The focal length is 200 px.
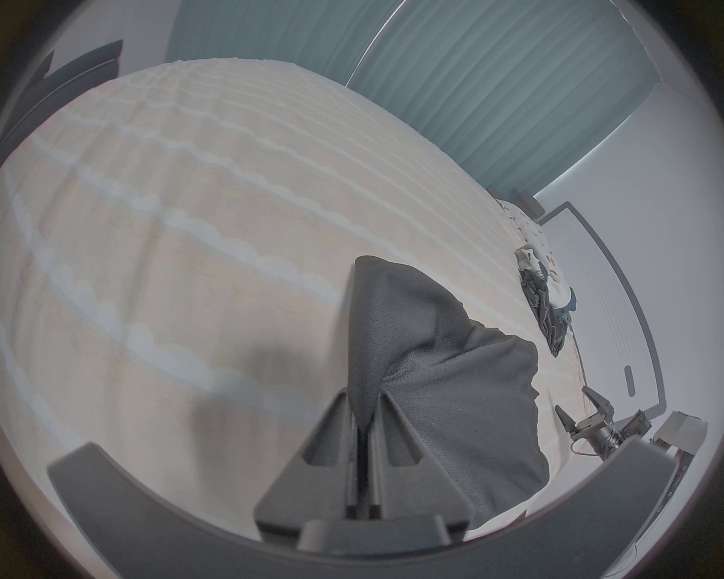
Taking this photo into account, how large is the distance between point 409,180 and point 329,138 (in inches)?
6.42

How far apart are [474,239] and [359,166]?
27.8 centimetres

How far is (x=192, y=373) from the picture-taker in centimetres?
7.3

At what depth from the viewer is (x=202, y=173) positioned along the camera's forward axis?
12.3 centimetres

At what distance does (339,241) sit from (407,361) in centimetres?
11.1

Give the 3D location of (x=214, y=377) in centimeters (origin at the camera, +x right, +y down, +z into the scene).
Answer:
(-7.2, 4.4, 7.8)

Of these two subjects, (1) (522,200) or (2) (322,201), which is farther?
(1) (522,200)

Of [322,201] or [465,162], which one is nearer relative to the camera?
[322,201]

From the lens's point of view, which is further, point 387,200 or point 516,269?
point 516,269

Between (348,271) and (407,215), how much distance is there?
15.1 cm

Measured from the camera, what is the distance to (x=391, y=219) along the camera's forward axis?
0.227m

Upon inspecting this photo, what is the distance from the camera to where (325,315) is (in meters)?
0.128

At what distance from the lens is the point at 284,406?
3.50 inches

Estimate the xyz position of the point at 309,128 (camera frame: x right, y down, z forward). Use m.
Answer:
(-0.080, -0.250, 0.247)

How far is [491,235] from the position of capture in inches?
19.14

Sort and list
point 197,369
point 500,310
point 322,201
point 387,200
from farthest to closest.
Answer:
point 500,310 > point 387,200 > point 322,201 > point 197,369

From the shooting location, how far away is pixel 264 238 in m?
0.130

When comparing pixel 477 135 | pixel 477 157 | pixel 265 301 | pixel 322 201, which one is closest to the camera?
pixel 265 301

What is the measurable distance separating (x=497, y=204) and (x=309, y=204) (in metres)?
1.316

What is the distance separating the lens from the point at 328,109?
1.140 ft

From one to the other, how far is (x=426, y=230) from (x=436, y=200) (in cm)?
15.1

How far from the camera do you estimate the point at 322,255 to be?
0.149 m

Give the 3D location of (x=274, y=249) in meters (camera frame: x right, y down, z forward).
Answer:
(-0.061, -0.028, 0.130)
